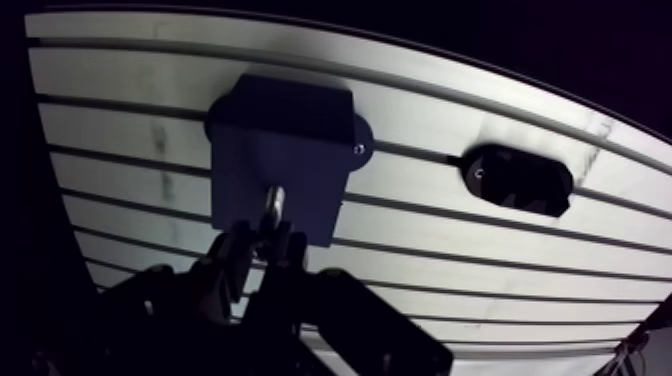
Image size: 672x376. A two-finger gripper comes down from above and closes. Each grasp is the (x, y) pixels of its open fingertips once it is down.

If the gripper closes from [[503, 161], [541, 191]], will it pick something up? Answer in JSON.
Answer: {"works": false, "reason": "too_narrow"}

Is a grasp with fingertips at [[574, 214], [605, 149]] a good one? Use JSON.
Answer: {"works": false, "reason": "misses"}

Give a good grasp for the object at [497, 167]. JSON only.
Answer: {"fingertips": [[510, 213], [536, 135]]}

